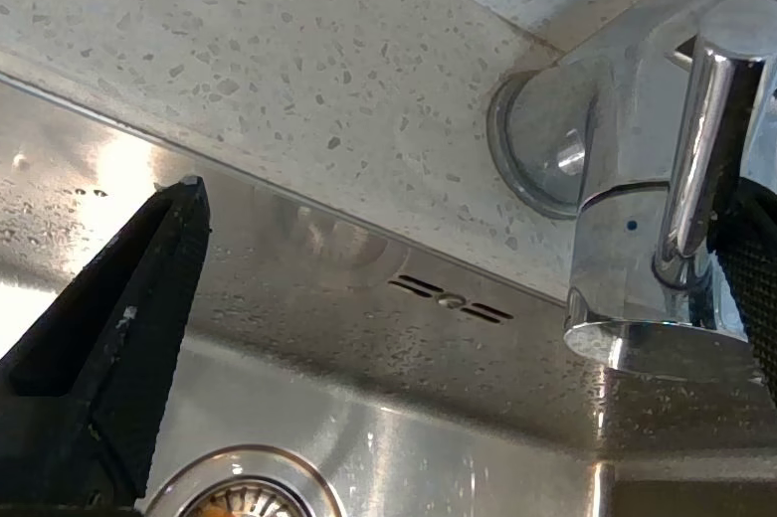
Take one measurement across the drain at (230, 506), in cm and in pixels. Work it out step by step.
Actual size ≈ 10.8 cm
Edge pixels: (147, 506), (338, 506)
Size in pixels = 338 - 147 = 191 px
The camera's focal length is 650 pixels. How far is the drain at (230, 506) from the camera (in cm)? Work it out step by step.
Distance from the camera = focal length × actual size / size in pixels = 650 × 10.8 / 191 = 36.8 cm
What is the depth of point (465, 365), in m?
0.322
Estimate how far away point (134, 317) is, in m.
0.084
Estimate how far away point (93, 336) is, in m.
0.082
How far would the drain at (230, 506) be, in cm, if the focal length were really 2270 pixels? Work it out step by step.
Distance from the camera = focal length × actual size / size in pixels = 2270 × 10.8 / 191 = 128.4 cm
